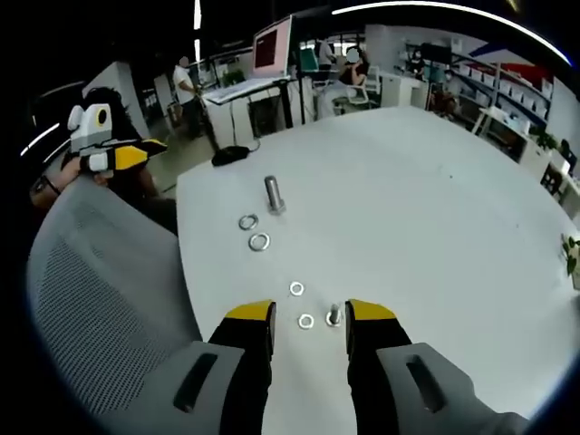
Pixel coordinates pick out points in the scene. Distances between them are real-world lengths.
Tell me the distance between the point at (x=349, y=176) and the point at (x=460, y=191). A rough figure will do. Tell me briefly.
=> Roughly 11 in in a straight line.
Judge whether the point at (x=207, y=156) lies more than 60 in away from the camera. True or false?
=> true
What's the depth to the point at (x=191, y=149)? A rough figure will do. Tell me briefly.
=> It's roughly 104 in from the lens.
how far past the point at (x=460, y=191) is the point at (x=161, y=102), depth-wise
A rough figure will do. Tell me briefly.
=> Around 105 in deeper.
